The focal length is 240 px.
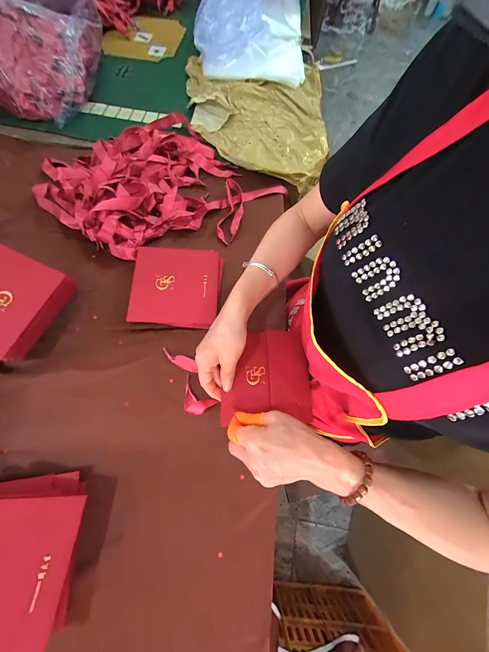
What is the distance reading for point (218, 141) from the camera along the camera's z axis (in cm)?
53.3

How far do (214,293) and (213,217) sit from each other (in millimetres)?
182

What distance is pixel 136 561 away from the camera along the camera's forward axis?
288 millimetres

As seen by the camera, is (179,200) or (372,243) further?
(179,200)

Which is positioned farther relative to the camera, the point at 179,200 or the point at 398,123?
the point at 179,200

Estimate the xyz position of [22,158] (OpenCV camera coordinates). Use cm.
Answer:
(-46.4, -35.0, 49.9)

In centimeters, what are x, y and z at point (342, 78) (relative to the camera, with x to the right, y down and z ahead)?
(71.6, -180.1, 174.0)

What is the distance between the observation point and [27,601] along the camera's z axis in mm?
229

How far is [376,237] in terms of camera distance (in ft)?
0.635

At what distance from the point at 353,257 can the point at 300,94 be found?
68.8cm

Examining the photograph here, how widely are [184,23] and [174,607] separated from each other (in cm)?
132.9

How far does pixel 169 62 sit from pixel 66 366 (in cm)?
89.2

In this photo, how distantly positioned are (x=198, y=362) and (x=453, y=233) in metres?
0.275

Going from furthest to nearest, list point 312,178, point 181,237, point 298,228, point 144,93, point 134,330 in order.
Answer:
point 144,93 → point 312,178 → point 181,237 → point 134,330 → point 298,228

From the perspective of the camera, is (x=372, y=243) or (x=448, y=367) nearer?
(x=448, y=367)

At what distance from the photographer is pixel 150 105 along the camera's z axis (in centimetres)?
79.8

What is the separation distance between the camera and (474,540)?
0.715 ft

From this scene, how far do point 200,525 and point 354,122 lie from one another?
6.628 ft

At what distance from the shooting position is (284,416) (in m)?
0.274

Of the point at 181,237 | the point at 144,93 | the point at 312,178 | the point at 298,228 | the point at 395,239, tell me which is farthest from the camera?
the point at 144,93

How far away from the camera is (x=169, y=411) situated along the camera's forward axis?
38.1cm

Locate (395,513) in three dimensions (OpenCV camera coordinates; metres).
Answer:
(0.149, 0.185, 0.236)

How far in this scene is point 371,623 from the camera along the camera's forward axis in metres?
0.585
